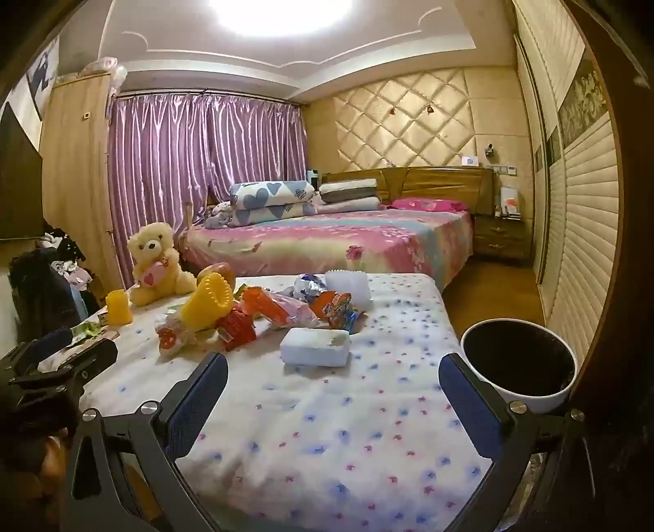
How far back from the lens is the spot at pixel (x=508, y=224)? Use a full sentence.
The image puts the spot at pixel (x=508, y=224) at a depth of 6 ft.
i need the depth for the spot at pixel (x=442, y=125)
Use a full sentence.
The spot at pixel (x=442, y=125) appears at a camera distance of 7 ft.
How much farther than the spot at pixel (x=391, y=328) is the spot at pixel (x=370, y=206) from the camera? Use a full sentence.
The distance from the camera to the spot at pixel (x=370, y=206) exceeds that to the spot at pixel (x=391, y=328) by 6 ft.
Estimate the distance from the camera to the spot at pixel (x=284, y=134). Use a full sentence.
The camera is separated from the spot at pixel (x=284, y=134) by 9 ft.
